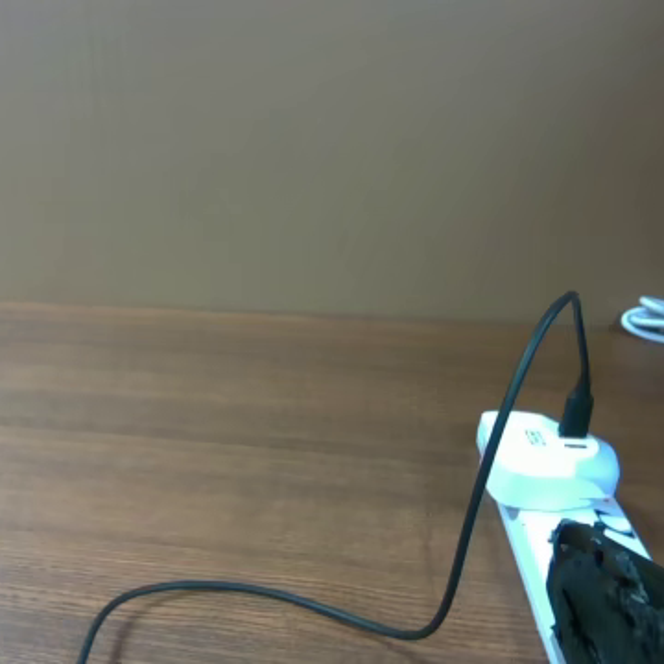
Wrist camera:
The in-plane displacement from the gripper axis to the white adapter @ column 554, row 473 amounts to 15.6 cm to the right and 13.3 cm down.
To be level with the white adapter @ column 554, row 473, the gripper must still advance 19.1 cm.
